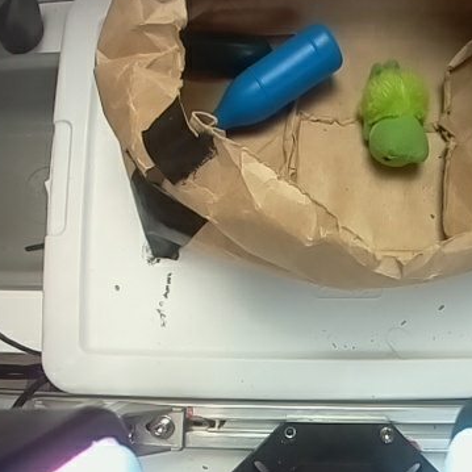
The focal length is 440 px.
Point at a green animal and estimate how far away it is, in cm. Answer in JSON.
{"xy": [395, 100], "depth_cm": 27.6}
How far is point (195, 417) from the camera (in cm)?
28.8
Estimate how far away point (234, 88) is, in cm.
28.0
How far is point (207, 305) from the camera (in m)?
0.29
